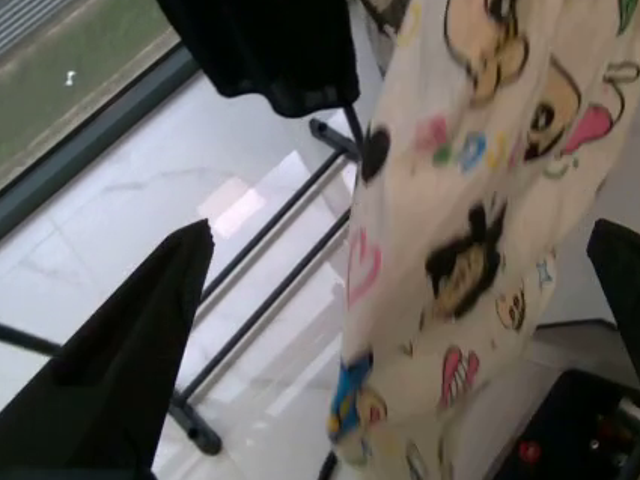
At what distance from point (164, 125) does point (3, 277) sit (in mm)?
613

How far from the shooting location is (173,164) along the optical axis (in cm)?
143.9

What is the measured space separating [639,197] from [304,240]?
2.558 ft

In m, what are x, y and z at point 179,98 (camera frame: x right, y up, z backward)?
(-0.425, 0.433, -1.545)

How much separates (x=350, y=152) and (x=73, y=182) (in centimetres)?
82.6

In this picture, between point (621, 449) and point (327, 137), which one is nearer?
point (621, 449)

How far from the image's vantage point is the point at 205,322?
1.184 m

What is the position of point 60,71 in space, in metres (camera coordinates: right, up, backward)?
(-0.673, 0.441, -1.340)

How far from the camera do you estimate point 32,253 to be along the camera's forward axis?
1.429 meters

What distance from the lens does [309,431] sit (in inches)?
39.49

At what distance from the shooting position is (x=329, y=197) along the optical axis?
1.251 metres

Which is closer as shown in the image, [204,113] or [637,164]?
[637,164]

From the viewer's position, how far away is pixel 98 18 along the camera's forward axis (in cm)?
132.7

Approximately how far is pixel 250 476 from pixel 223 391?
18.7 cm

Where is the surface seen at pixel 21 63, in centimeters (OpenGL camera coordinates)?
(-73.5, 43.7, -127.6)

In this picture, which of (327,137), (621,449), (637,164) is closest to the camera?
(621,449)

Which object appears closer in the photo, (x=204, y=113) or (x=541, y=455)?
(x=541, y=455)

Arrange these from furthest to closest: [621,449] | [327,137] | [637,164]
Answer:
[327,137] → [637,164] → [621,449]

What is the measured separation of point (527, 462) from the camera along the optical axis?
66.6 centimetres

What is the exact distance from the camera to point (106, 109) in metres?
1.486

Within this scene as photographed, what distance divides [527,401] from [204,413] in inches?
26.90

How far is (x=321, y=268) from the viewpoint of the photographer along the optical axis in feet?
3.830

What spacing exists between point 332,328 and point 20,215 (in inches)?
38.79
